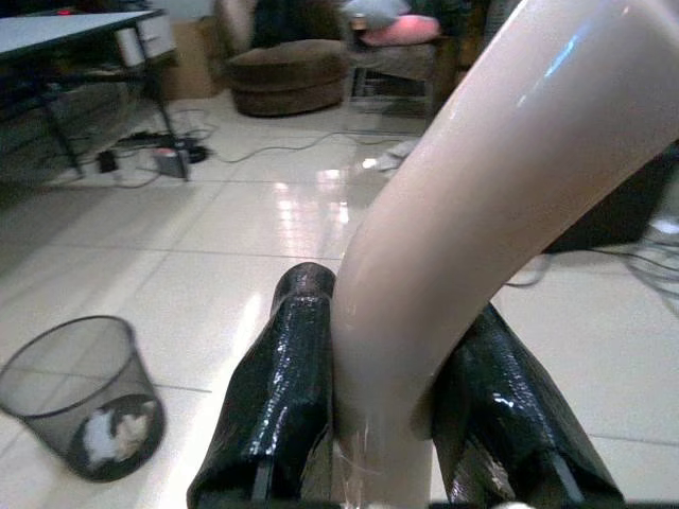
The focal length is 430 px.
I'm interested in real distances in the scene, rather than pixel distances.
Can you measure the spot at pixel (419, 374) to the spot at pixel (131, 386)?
Somewhere around 32.2 inches.
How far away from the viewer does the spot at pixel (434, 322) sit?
I'd say 2.4 inches.
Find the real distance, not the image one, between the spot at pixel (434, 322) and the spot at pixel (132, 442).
I'd say 35.3 inches.
